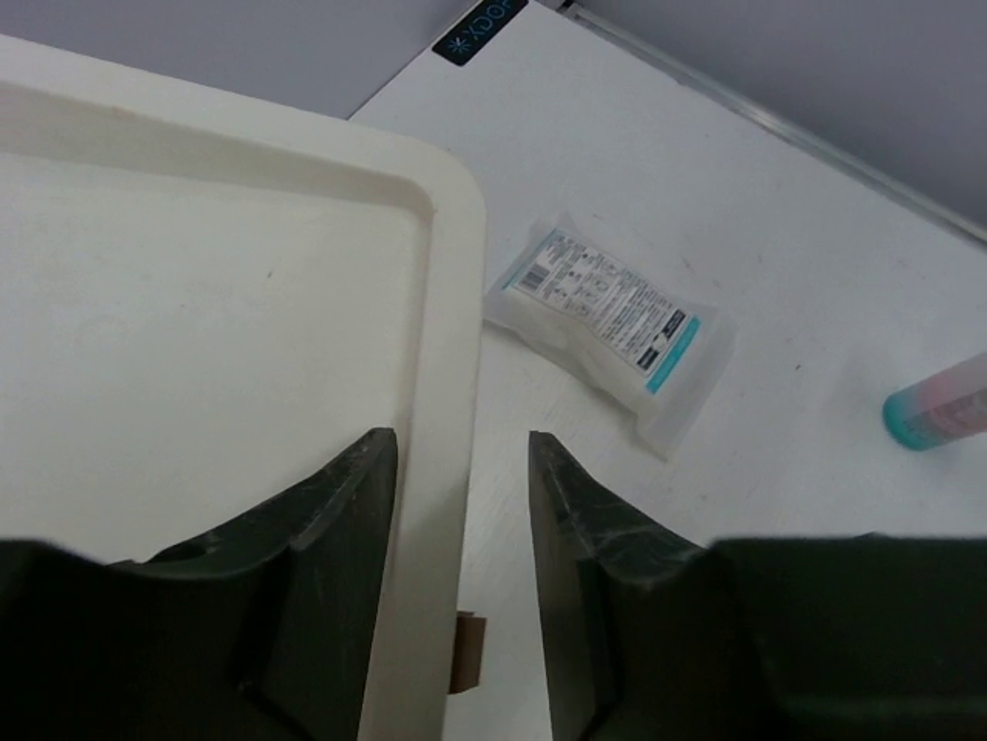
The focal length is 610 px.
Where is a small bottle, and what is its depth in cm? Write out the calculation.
Location: (941, 409)
Edges: (931, 377), (957, 438)
Span in the image = √((957 − 931)² + (438 − 377)²) = 66 px
True span ≈ 4.2 cm
Distance = focal length × true span / span in the image = 610 × 4.2 / 66 = 38.8 cm
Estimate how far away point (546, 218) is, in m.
0.468
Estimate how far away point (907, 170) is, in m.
0.531
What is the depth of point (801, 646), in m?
0.030
